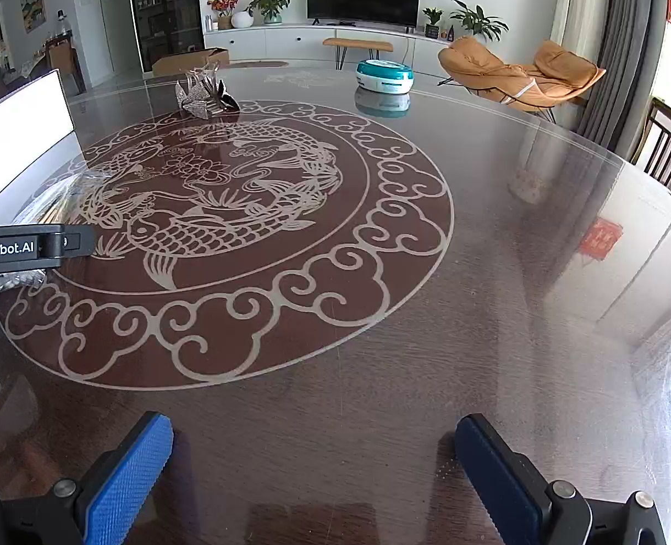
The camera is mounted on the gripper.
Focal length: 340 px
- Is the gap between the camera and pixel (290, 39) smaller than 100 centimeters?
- no
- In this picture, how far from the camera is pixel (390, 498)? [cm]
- 9.2 centimeters
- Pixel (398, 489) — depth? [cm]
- 9.4 centimeters
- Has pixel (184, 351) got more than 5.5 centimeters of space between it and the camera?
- yes
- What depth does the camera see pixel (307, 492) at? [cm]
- 9.2 centimeters
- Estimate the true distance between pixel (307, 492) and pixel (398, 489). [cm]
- 3.1 centimeters
